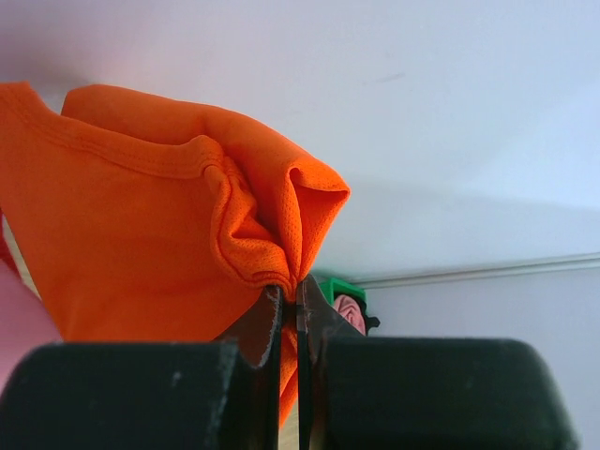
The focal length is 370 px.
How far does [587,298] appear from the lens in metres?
0.835

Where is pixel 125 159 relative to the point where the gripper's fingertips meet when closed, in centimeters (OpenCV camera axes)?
(-7.6, -4.9, 1.7)

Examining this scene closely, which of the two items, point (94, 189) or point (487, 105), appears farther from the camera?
point (487, 105)

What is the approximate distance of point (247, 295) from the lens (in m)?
0.148

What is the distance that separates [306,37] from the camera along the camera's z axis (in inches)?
8.33

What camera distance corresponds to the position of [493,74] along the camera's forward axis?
254 millimetres

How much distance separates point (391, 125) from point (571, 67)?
125 millimetres

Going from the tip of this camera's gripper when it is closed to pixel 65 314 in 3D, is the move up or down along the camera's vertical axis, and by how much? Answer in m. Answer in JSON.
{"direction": "down", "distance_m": 0.030}

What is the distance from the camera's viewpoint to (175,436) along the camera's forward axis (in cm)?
2.9

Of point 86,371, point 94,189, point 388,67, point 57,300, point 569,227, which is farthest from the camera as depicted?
point 569,227

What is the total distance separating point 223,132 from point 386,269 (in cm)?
86.1

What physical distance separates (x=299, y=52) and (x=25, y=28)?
0.496 feet

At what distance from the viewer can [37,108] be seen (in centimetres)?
17.6

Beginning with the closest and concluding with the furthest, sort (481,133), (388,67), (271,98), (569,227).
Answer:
(388,67) → (271,98) → (481,133) → (569,227)

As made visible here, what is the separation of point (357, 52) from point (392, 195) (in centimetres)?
25.5

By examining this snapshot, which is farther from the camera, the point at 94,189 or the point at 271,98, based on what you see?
the point at 271,98

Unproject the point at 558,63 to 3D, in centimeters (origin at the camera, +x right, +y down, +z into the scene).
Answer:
(17.3, -11.0, 24.4)

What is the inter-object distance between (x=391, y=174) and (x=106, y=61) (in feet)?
0.926

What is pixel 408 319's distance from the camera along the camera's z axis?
1016 mm

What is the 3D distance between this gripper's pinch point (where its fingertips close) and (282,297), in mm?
31

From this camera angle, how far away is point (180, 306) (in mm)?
166

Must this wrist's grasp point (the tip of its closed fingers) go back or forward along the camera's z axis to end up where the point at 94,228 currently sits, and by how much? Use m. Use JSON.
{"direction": "forward", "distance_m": 0.026}

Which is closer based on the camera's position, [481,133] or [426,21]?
[426,21]

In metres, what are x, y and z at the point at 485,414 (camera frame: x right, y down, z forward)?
(0.015, 0.015, 0.030)

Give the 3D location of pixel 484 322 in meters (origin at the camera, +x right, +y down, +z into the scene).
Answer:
(0.462, 0.242, 0.921)

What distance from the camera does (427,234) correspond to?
2.126 ft

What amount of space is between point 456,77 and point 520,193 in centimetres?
29.2
